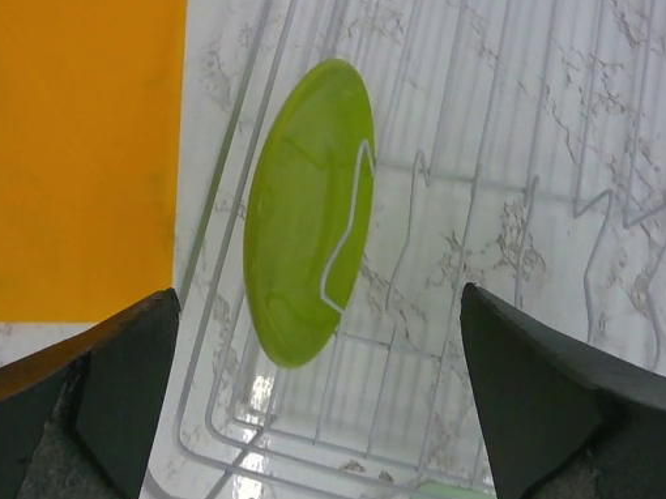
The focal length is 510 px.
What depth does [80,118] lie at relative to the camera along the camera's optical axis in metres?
0.351

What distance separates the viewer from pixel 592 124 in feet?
1.117

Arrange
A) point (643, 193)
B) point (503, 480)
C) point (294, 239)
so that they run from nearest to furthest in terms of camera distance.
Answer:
point (503, 480) → point (294, 239) → point (643, 193)

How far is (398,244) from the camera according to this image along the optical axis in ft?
1.083

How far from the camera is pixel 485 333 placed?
4.99 inches

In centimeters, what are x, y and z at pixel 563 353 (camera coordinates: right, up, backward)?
(4.3, -1.9, -9.6)

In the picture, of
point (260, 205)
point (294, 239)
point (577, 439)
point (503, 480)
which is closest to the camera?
point (577, 439)

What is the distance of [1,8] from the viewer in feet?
1.196

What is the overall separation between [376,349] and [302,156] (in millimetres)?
149

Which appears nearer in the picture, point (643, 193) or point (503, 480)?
point (503, 480)

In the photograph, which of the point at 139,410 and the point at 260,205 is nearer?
the point at 139,410

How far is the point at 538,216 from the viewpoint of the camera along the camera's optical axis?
331 millimetres

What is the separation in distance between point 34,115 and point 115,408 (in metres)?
0.322

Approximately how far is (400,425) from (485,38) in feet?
0.869

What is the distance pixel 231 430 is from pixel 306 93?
209mm

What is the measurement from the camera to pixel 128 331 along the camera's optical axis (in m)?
0.112

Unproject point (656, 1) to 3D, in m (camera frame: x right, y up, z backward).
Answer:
(0.226, 0.173, -0.355)

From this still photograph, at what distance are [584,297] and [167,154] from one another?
287mm

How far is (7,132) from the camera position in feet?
1.144

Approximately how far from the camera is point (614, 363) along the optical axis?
92mm

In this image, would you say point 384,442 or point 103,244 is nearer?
point 384,442

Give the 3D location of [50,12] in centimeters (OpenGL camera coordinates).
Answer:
(-20.8, 17.4, -36.5)

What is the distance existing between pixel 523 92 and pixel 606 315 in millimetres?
156
